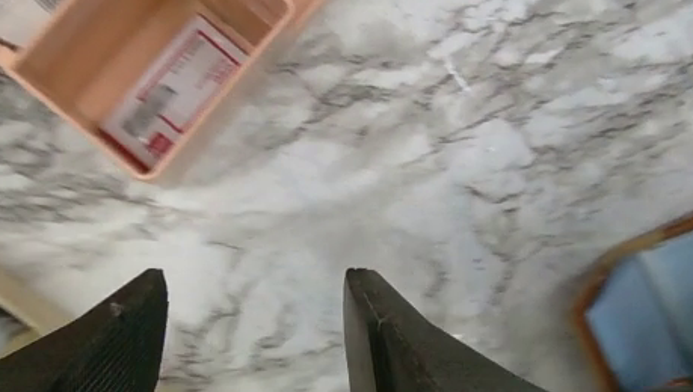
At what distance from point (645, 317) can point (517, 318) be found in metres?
0.06

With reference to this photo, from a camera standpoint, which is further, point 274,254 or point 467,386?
point 274,254

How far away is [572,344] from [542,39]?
15.7 centimetres

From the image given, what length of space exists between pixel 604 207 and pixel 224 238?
7.68 inches

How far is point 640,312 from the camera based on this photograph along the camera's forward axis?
0.33 m

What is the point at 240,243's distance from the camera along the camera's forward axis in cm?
31.5

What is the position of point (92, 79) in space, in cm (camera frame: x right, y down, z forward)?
(-11.6, -5.3, 28.9)

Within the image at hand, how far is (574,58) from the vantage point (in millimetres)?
348

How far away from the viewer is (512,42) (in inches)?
13.46

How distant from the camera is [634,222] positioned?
35.1 centimetres

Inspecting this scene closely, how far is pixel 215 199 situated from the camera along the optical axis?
1.027ft

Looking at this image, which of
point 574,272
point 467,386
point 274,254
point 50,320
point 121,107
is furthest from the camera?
point 574,272

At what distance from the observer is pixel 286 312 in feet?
1.04

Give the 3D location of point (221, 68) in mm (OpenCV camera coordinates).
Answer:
(-58, -58, 297)

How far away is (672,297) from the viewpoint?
337 mm

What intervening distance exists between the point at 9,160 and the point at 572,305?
0.29 m

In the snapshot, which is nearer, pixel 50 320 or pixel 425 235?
pixel 50 320

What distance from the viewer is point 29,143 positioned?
0.977 ft

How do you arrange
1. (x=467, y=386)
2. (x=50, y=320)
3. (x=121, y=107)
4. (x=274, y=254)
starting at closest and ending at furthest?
(x=467, y=386), (x=50, y=320), (x=121, y=107), (x=274, y=254)

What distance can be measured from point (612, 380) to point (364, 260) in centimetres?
13.4

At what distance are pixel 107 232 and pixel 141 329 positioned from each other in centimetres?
20.3

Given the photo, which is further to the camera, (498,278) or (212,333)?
(498,278)

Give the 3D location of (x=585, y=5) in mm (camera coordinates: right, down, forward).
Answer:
(122, -98, 350)
